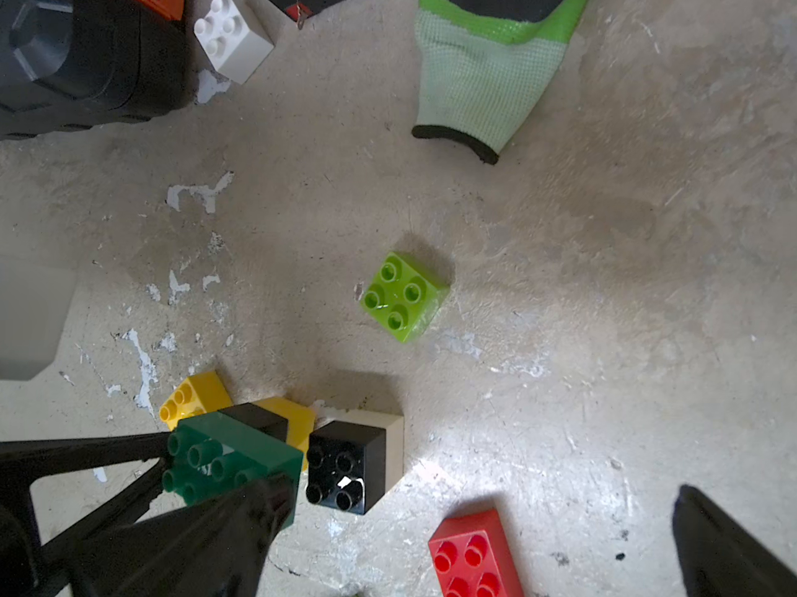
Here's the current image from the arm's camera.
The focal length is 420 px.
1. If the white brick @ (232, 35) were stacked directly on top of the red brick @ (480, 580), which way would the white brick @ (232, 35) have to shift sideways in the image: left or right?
Right
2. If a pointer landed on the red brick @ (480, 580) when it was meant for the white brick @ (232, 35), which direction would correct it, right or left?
Left
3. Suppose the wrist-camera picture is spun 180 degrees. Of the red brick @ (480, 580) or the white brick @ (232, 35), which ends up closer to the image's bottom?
The white brick
